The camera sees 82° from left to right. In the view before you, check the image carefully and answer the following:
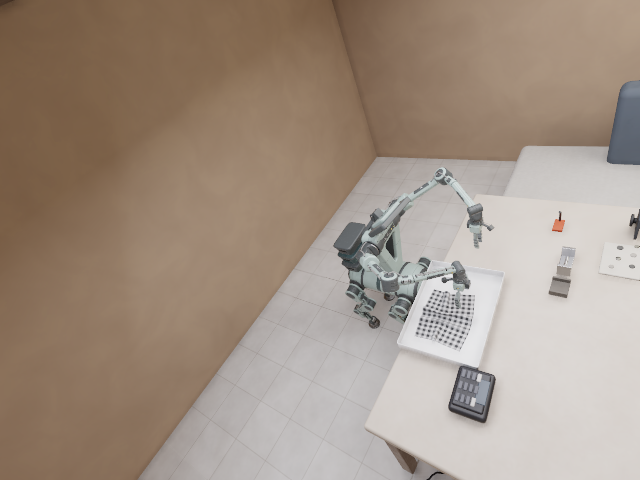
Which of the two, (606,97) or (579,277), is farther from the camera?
(606,97)

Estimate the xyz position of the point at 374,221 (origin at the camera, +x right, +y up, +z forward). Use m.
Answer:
(0.319, 0.108, 2.162)

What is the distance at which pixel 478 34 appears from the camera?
3.065m

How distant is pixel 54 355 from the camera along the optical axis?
2143mm

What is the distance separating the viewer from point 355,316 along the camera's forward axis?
305.6 centimetres

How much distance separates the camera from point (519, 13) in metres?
2.816

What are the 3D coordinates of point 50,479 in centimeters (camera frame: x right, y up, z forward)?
(-163.4, -145.2, 223.6)

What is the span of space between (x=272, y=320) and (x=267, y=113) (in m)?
1.810

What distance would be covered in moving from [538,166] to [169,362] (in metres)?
3.284

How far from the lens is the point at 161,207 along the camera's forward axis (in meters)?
2.509

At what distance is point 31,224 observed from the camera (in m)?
1.954

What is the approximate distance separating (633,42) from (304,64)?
2477 mm

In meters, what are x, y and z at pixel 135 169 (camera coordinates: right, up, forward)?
(-1.166, 0.446, 2.332)

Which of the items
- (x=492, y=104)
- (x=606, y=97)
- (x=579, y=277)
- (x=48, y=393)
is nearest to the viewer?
(x=579, y=277)

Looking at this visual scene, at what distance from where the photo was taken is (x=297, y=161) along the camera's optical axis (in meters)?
3.505

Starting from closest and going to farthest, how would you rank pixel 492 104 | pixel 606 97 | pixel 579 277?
pixel 579 277 < pixel 606 97 < pixel 492 104

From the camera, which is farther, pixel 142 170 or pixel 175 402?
pixel 175 402

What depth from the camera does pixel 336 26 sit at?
3.629 metres

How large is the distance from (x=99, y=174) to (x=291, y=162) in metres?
1.671

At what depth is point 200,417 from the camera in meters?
2.891

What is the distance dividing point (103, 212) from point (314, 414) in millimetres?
1917

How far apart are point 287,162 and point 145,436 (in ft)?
8.091

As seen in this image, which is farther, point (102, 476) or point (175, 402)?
point (175, 402)
